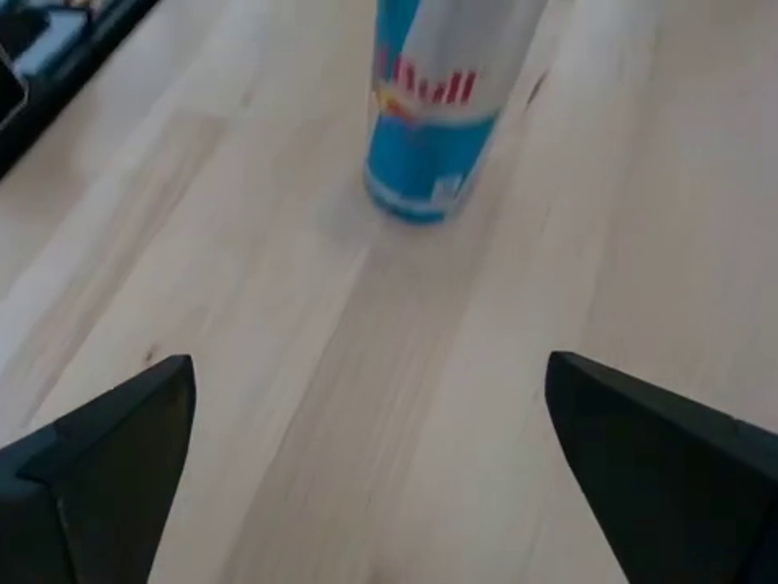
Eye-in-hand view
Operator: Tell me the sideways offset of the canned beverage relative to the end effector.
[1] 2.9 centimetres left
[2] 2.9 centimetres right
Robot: 2
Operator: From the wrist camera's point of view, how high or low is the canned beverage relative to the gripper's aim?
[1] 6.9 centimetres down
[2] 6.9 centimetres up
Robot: 2
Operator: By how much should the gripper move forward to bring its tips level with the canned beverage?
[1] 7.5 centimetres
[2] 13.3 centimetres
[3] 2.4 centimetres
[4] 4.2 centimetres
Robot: 1
